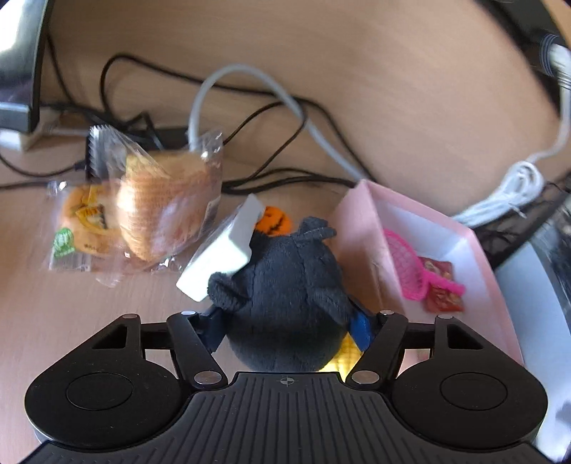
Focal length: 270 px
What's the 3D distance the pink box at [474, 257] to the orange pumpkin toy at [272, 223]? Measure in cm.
26.5 cm

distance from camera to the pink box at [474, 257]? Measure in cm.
28.0 cm

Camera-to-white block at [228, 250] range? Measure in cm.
12.4 cm

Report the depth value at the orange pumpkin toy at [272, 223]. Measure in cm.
20.3 cm

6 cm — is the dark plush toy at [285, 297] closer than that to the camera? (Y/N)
N

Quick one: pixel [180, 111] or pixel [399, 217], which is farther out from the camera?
pixel [399, 217]

